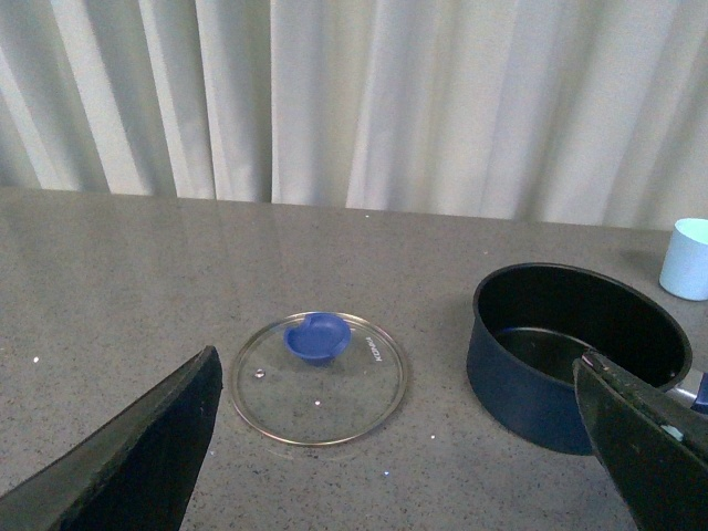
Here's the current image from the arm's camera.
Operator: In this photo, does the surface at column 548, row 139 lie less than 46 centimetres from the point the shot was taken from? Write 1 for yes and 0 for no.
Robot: 0
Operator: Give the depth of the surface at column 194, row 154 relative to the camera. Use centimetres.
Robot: roughly 72 centimetres
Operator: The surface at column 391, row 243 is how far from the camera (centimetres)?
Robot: roughly 65 centimetres
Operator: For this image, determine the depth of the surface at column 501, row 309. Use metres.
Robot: roughly 0.46 metres
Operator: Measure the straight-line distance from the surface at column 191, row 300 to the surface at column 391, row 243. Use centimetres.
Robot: roughly 29 centimetres
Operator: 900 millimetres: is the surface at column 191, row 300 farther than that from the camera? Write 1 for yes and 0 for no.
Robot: 0
